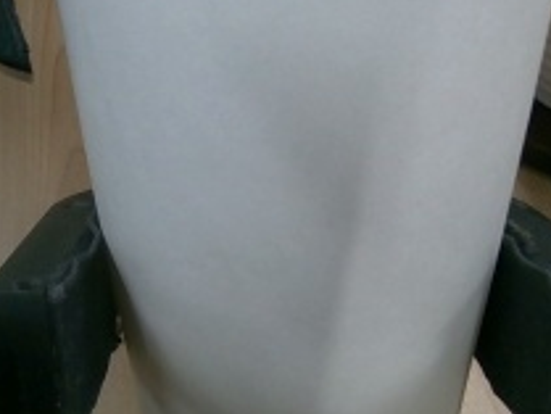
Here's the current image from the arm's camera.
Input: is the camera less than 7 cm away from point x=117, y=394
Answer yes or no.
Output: No.
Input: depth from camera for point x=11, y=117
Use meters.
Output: Maybe 0.232 m.
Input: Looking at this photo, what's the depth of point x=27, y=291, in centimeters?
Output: The depth is 6.7 cm.
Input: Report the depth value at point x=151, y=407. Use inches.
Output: 3.5 in from the camera.
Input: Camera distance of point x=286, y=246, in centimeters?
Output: That's 6.6 cm.
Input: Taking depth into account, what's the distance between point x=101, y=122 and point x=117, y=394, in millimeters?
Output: I'd say 131 mm.
